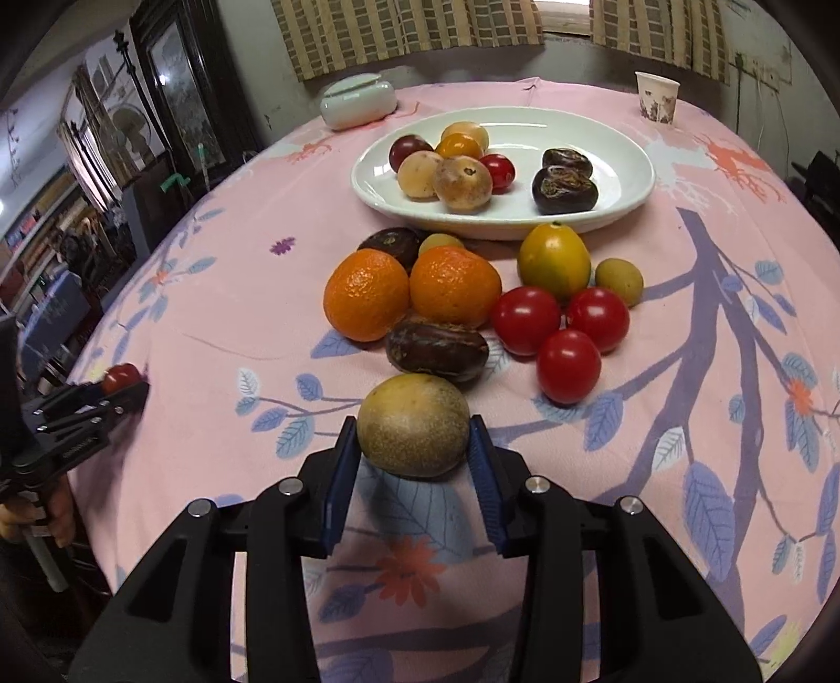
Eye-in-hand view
The kiwi at (412,423) — how wide is it in reality?
About 3.8 cm
Could you figure out which of the white oval plate at (523,134) and the red tomato at (526,314) is farther away?
The white oval plate
dist the yellow fruit at (555,261) to the white oval plate at (523,134)?
About 23.9 cm
I'm trying to figure out if the kiwi at (412,423) or the yellow fruit at (555,261) is closer to the camera. Which?
The kiwi
